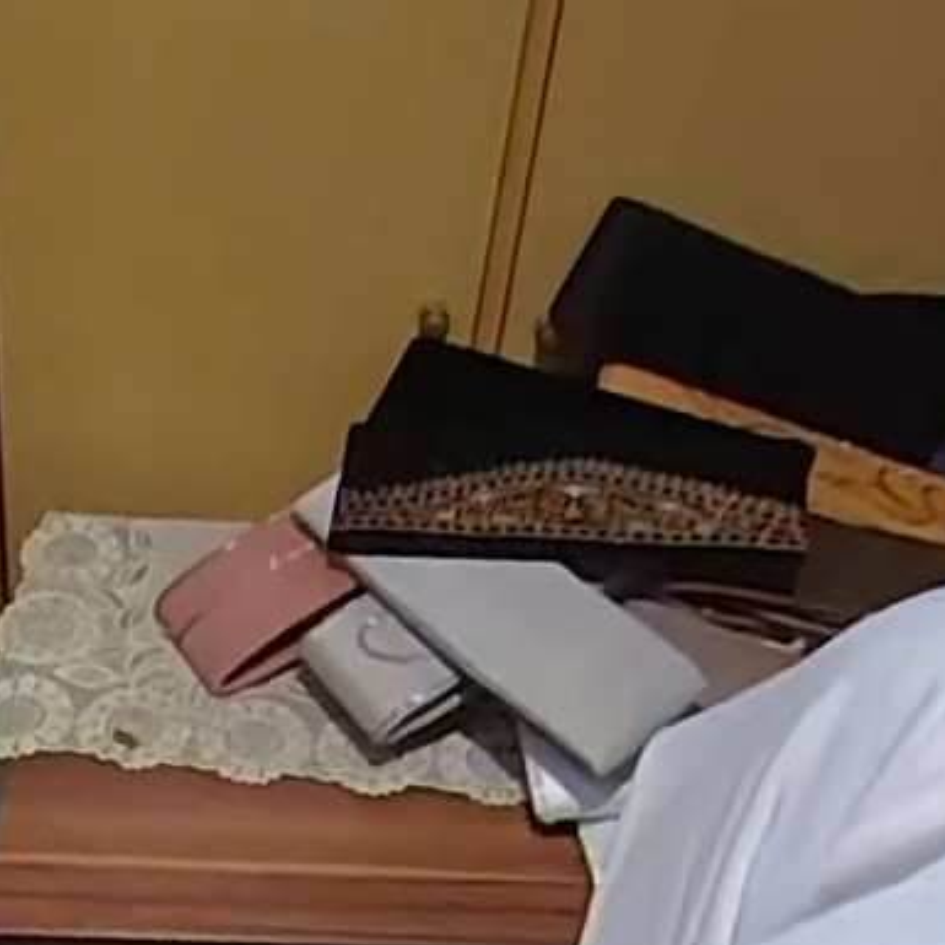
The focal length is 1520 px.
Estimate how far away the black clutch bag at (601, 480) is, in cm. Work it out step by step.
Edge pixels: (346, 444), (807, 483)
True size ≈ 30.0 cm
Size in pixels = √((807 − 346)² + (483 − 444)²) = 463 px
Distance from the camera = focal length × true size ÷ size in pixels = 1520 × 30.0 ÷ 463 = 98.5 cm
